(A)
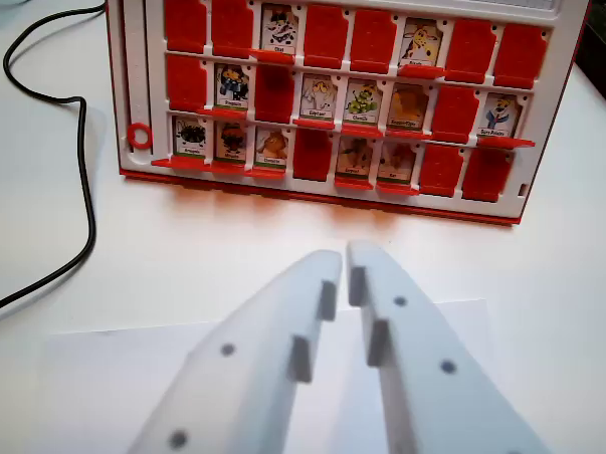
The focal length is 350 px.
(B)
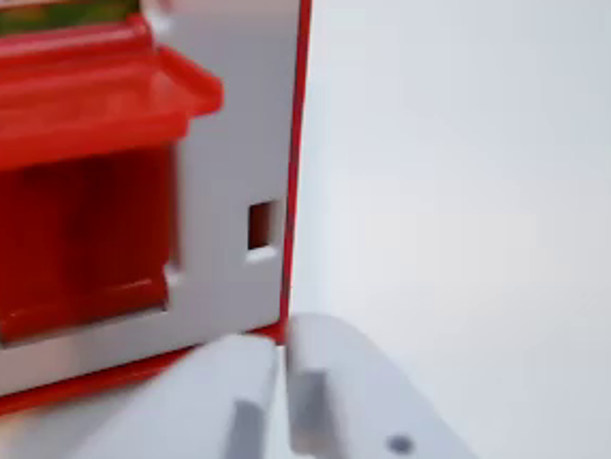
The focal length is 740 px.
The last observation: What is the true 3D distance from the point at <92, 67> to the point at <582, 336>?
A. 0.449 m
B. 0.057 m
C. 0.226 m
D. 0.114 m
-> D
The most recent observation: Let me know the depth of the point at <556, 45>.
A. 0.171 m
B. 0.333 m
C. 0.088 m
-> A
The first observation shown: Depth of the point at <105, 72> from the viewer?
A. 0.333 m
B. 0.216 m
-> A
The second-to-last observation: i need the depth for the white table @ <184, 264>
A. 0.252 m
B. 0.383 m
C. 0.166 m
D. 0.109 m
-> A
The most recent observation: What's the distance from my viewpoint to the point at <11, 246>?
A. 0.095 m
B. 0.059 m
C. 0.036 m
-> A
